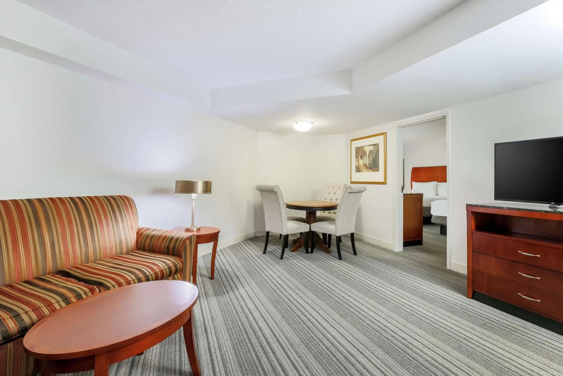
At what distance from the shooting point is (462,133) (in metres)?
3.19

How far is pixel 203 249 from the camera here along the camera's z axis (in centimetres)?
387

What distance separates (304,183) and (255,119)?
1.97 meters

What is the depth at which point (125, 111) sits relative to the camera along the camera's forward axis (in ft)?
9.34

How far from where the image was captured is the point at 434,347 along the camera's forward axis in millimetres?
1743

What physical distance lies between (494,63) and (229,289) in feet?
10.2

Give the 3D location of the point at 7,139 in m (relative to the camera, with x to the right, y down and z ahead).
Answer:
(-2.11, -0.37, 1.99)

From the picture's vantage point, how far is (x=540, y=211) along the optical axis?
6.53ft

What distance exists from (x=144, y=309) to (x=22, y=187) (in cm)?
168

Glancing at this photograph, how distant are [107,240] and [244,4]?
87.7 inches

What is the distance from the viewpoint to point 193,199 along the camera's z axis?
3152mm

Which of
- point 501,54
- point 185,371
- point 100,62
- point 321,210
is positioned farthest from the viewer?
point 321,210

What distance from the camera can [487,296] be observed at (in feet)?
7.80

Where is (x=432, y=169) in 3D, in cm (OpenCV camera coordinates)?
(422, -53, 720)

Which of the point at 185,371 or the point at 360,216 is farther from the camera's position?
the point at 360,216

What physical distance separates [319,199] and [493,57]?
13.0 feet

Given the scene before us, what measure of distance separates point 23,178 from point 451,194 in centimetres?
445

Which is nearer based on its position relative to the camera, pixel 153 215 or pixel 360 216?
pixel 153 215

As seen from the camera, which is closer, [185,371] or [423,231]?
[185,371]

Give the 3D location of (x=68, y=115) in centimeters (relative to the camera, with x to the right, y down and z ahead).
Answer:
(-194, -66, 236)

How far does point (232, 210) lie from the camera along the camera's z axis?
14.9ft

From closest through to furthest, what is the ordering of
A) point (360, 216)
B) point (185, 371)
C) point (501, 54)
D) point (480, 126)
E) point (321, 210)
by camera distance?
point (185, 371), point (501, 54), point (480, 126), point (321, 210), point (360, 216)

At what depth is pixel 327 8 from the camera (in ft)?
6.33
